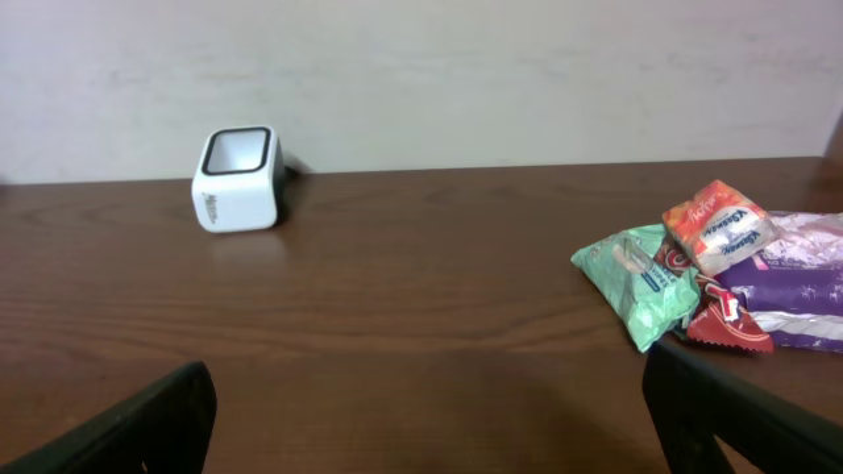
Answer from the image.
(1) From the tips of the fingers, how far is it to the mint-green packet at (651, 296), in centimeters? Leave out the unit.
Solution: 27.2
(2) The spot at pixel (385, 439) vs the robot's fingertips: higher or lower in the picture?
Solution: lower
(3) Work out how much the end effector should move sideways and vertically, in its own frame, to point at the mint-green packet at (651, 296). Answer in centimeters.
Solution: 16.8 right, 9.7 down
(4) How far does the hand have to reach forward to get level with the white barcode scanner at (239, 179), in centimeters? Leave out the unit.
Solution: 37.3
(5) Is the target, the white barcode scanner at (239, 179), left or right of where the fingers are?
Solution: left
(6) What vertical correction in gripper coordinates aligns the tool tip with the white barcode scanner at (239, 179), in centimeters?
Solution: 6.6 down
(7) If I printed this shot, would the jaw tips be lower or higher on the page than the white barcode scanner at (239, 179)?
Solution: lower
